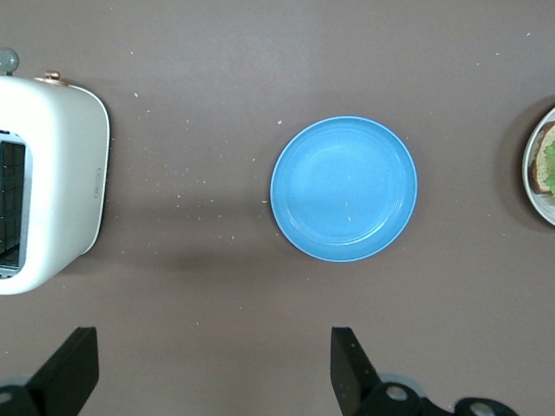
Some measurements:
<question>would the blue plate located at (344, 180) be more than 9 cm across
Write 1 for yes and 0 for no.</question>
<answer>1</answer>
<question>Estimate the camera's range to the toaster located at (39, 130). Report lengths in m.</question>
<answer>Roughly 0.376 m from the viewpoint.</answer>
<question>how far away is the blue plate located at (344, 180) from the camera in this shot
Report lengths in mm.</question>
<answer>I'd say 544 mm.</answer>
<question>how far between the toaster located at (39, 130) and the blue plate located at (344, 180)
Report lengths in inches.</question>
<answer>roughly 14.9 in</answer>
